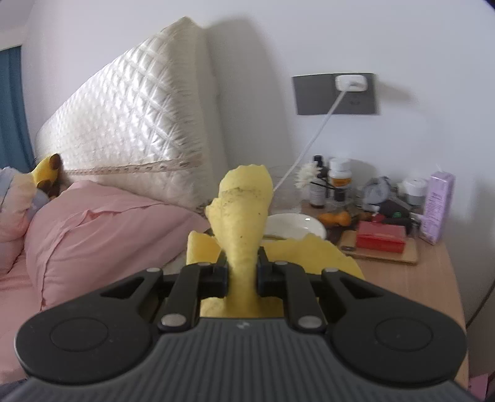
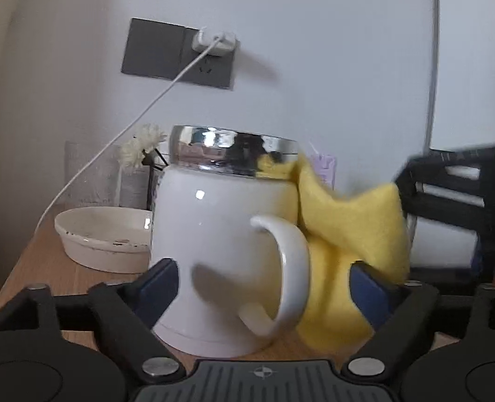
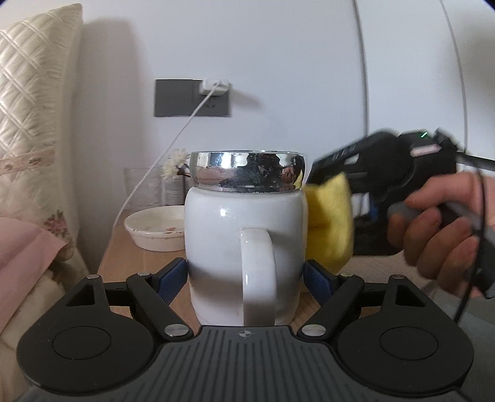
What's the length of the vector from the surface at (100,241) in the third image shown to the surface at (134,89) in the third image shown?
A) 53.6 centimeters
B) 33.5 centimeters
A) 53.6 centimeters

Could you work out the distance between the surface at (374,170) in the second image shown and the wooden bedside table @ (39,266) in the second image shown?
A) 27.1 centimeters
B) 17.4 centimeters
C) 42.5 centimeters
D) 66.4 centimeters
D) 66.4 centimeters

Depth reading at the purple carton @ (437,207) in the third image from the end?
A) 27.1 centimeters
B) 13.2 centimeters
A) 27.1 centimeters

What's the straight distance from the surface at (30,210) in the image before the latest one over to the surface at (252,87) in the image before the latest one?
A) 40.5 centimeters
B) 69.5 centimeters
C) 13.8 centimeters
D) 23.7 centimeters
A) 40.5 centimeters

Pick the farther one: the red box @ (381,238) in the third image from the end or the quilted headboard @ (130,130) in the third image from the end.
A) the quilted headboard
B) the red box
A) the quilted headboard

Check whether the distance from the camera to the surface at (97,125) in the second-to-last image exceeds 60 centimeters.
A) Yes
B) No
B) No

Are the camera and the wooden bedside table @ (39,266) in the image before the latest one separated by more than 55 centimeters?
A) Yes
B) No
B) No

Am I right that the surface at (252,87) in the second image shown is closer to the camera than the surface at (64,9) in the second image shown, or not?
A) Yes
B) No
B) No

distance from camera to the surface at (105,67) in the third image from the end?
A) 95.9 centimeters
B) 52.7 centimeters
B) 52.7 centimeters

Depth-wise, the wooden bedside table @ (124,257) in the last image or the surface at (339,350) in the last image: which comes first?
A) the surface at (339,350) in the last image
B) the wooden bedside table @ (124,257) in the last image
A) the surface at (339,350) in the last image

